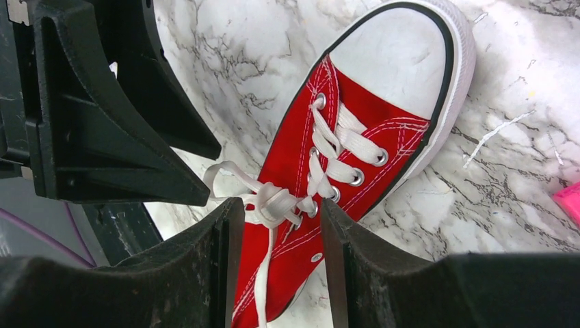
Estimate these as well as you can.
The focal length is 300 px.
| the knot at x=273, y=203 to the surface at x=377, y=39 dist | 10 cm |
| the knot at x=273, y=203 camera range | 17 cm |
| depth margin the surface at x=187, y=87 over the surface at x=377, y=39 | 14 cm |
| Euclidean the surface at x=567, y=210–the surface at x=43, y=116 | 25 cm |
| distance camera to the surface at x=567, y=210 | 15 cm |
